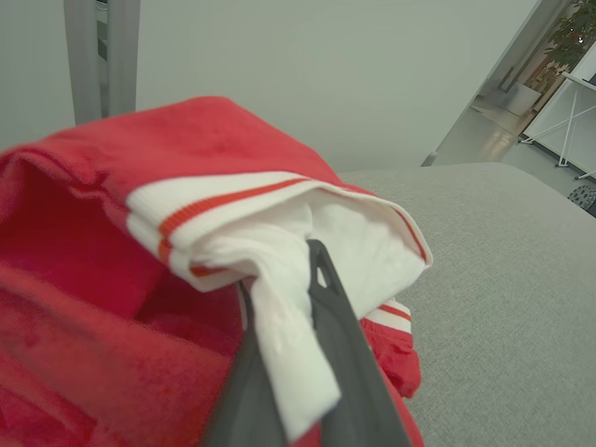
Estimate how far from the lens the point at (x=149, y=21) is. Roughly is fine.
349 millimetres
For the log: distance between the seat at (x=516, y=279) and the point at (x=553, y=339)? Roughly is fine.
64 millimetres
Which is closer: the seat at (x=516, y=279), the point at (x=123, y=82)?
the seat at (x=516, y=279)
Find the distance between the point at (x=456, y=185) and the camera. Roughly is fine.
446 millimetres
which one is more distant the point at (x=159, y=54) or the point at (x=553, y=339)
the point at (x=159, y=54)
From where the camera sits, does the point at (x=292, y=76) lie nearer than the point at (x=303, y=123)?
yes
